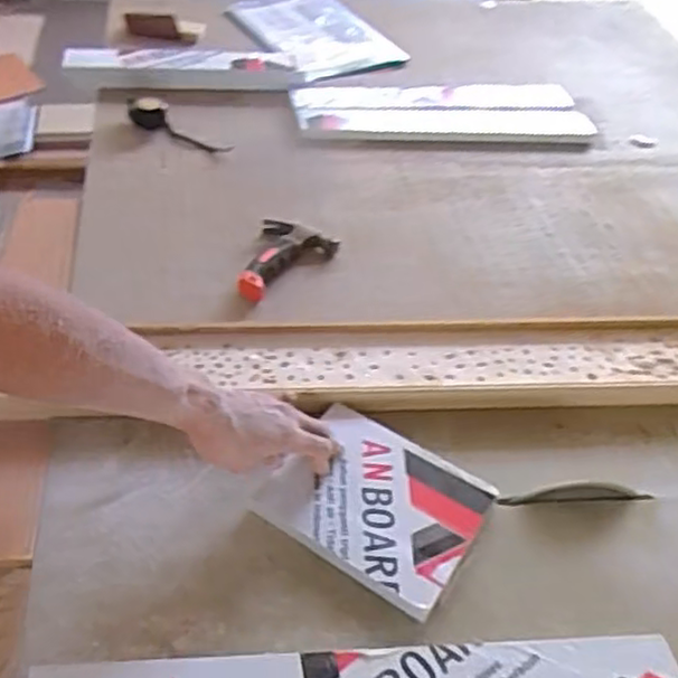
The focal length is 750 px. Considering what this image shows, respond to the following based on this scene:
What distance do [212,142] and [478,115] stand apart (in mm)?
447

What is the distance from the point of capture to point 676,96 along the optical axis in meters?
1.385

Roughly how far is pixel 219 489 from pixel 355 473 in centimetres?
13.2

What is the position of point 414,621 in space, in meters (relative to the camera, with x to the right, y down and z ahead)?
(0.060, 0.237, 0.655)

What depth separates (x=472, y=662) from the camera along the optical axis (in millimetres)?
606

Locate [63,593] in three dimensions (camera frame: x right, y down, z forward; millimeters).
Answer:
(-234, 215, 616)

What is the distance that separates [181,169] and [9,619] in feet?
2.892

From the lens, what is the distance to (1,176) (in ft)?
7.201

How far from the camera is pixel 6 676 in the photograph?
1244 mm

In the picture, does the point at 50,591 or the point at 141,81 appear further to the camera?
the point at 141,81

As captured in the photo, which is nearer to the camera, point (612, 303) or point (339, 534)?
point (339, 534)

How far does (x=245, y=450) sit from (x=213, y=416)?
5.0 centimetres

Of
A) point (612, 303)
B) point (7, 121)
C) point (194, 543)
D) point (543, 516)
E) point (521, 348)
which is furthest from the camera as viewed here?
point (7, 121)

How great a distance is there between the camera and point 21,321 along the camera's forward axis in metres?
0.431

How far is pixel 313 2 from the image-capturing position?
1.529 meters

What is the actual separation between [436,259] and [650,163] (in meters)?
0.454

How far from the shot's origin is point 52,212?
1.025 metres

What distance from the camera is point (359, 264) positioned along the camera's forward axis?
1.009m

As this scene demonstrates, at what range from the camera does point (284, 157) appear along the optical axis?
1.168 meters

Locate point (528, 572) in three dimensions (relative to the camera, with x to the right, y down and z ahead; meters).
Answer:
(0.166, 0.209, 0.713)

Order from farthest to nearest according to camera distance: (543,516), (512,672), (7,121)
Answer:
(7,121) > (543,516) > (512,672)

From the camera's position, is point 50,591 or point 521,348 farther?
point 521,348

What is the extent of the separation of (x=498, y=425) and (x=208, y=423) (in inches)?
14.29
